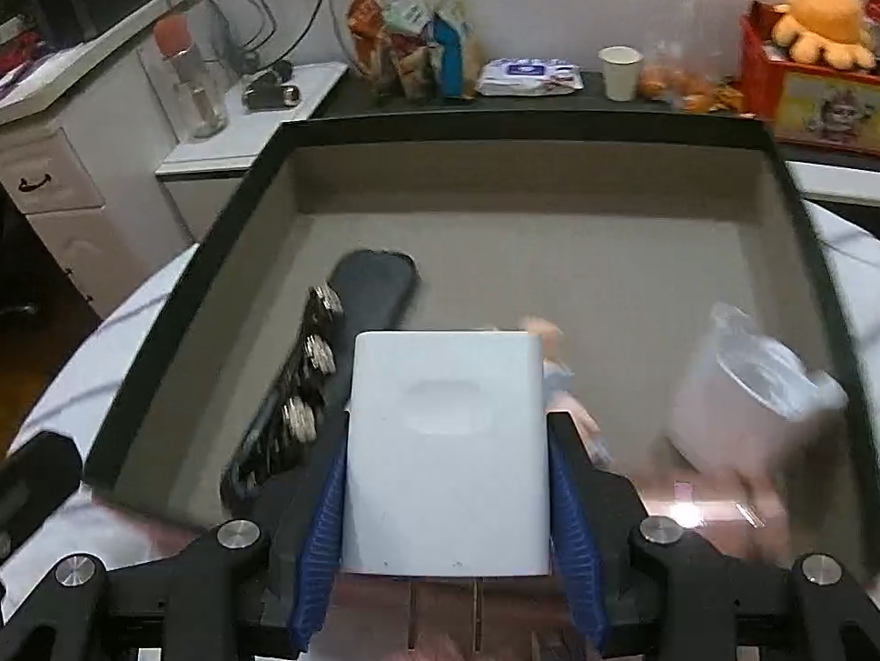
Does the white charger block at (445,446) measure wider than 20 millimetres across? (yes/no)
Yes.
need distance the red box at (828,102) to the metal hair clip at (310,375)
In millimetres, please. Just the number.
935
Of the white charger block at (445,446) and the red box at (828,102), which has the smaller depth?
white charger block
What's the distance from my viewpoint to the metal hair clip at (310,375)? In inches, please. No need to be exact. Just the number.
9
